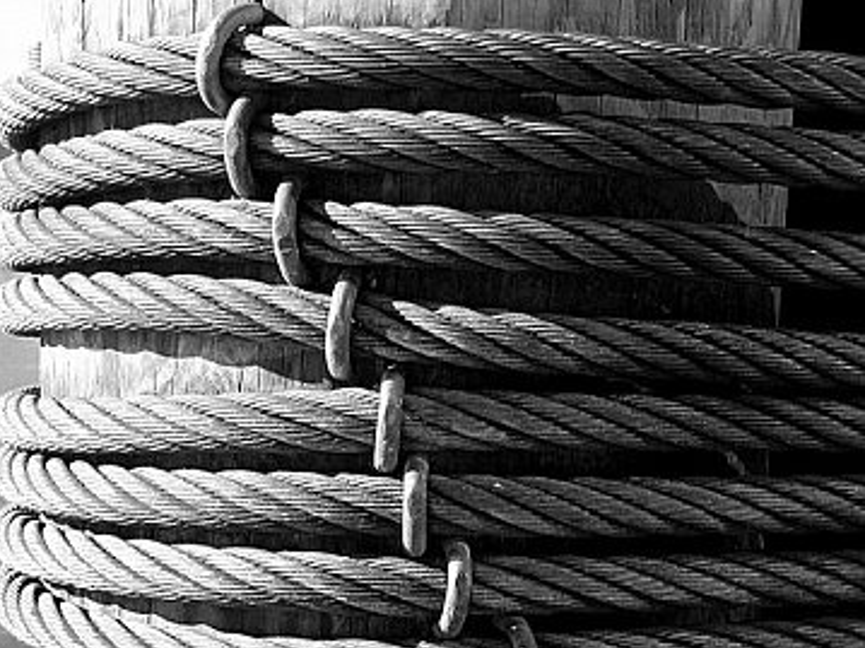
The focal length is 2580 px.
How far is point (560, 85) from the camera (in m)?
1.07
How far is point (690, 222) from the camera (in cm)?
110.5
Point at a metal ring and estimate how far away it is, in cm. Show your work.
Location: (218, 49)
Edge pixels: (203, 102), (251, 1)
Apparent span = √((251 - 203)² + (102 - 1)²) = 112 px
Real span ≈ 4.7 cm
Distance from the camera = focal length × real span / apparent span = 2580 × 4.7 / 112 = 108.3 cm
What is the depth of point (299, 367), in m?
1.10
